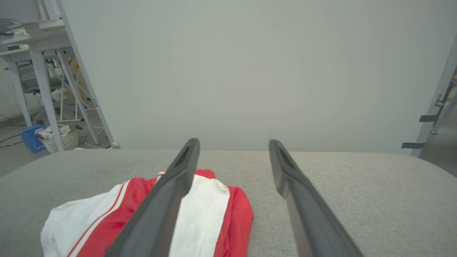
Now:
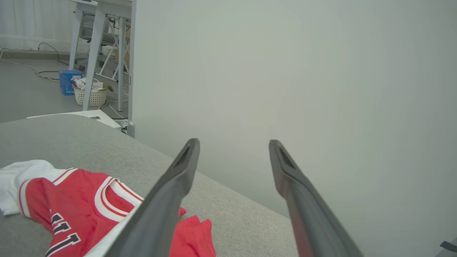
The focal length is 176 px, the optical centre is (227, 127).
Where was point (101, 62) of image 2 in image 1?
[58, 108]
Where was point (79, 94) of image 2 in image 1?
[49, 144]
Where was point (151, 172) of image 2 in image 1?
[154, 163]
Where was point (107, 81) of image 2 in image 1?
[72, 123]
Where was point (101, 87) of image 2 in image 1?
[69, 129]
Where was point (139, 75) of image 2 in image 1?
[102, 94]
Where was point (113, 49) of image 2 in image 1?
[63, 91]
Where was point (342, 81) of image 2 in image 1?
[284, 19]
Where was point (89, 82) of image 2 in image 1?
[55, 128]
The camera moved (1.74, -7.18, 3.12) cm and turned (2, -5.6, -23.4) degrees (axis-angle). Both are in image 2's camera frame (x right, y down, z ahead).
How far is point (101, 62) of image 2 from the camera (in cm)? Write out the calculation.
In image 1: (58, 108)
Lens distortion: too large to triangulate
Estimated depth ≈ 242.5 cm
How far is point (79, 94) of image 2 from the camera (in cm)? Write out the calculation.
In image 1: (49, 144)
Lens distortion: too large to triangulate
Estimated depth ≈ 133.2 cm
